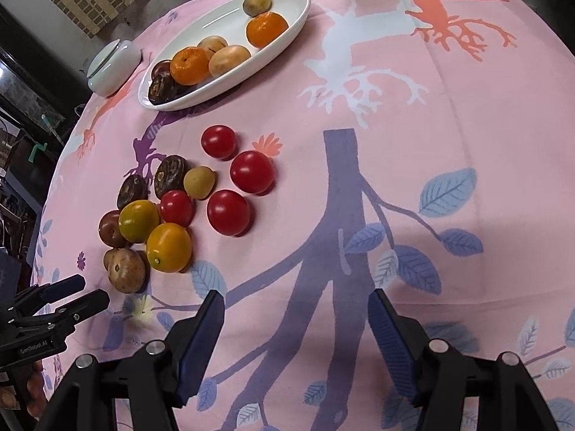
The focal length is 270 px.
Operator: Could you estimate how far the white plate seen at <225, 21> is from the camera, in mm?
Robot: Depth: 313 millimeters.
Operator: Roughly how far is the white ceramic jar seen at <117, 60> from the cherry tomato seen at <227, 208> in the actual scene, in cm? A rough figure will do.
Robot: Around 50 centimeters.
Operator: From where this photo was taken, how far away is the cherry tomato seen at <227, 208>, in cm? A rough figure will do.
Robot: 17 centimeters.
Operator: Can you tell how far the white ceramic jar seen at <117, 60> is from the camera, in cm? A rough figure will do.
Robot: Roughly 37 centimeters.
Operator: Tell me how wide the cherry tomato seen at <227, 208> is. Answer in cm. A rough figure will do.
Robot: It measures about 3 centimeters.
